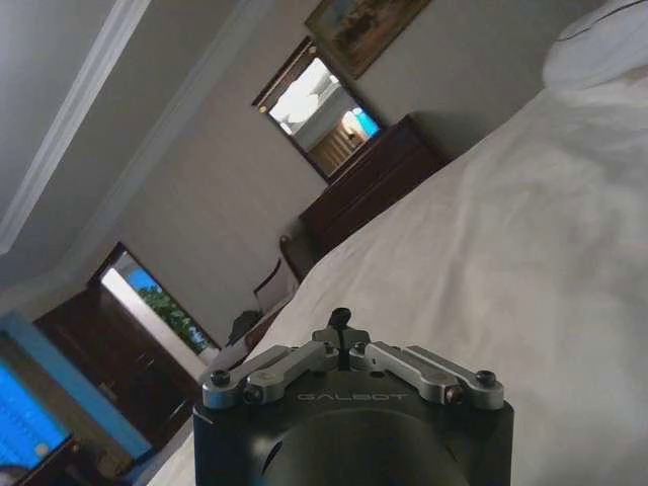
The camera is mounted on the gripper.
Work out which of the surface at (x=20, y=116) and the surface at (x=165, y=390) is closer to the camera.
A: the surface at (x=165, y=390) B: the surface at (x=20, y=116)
B
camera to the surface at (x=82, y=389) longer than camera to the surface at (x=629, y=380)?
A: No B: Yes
B
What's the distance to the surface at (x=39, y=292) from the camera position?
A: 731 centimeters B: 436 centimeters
B
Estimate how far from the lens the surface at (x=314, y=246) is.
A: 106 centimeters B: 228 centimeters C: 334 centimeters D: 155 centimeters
C
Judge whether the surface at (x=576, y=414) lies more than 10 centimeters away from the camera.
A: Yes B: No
A
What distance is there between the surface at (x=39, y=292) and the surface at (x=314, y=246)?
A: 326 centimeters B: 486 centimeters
A
